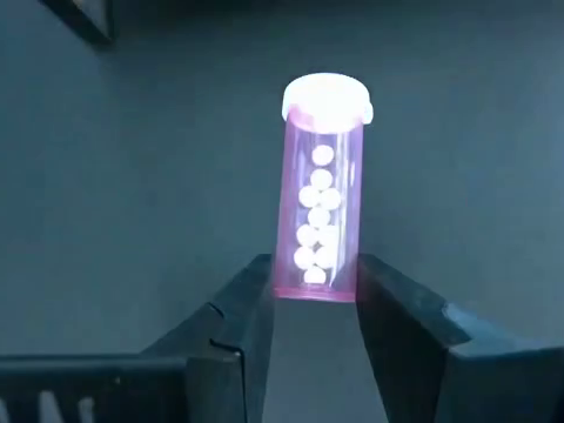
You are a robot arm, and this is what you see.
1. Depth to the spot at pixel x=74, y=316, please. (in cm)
17.1cm
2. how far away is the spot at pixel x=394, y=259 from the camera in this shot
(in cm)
16.4cm
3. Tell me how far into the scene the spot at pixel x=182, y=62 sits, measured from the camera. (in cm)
17.6cm
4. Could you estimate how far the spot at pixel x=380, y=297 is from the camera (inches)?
3.5in
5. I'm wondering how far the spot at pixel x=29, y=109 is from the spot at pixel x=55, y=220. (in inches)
2.1in
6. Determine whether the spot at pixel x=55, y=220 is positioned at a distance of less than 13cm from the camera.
no
